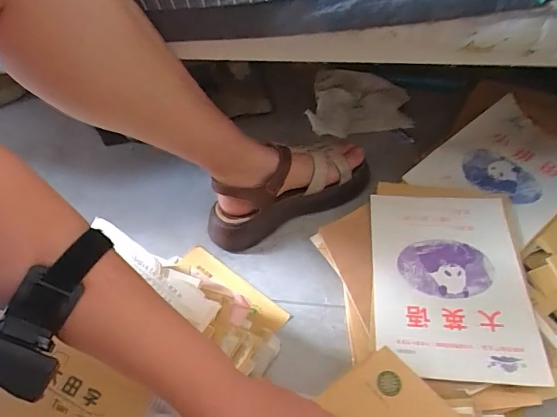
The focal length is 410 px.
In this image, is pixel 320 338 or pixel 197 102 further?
pixel 320 338

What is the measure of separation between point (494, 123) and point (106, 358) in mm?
677

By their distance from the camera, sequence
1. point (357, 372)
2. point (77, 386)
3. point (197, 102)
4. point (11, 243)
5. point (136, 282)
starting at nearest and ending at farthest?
1. point (11, 243)
2. point (136, 282)
3. point (77, 386)
4. point (357, 372)
5. point (197, 102)

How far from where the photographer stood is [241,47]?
0.462 m

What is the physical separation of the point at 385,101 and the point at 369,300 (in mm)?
447

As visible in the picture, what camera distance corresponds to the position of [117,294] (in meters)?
0.292

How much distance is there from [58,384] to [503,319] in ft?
1.589

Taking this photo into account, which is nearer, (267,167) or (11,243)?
(11,243)

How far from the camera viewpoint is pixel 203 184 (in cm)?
69.6

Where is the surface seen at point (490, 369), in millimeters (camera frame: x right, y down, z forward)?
(234, 178, 455)

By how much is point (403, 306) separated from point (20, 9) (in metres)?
0.486

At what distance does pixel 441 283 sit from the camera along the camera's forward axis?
1.734 feet

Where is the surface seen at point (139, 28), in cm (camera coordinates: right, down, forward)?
(-13.8, -17.9, 40.7)

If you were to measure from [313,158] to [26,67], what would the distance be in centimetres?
37.8

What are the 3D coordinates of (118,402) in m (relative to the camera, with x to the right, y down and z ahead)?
(-0.146, 0.177, 0.376)

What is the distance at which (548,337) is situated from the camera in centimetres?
48.5

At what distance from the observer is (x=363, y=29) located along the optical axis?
413mm

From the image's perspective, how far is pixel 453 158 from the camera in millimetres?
655

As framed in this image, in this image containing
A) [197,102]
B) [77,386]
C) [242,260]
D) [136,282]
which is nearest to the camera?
[136,282]

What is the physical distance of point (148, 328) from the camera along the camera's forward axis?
0.299m

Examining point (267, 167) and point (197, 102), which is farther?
point (267, 167)

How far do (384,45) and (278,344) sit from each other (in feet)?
1.240

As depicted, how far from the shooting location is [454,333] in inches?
19.16
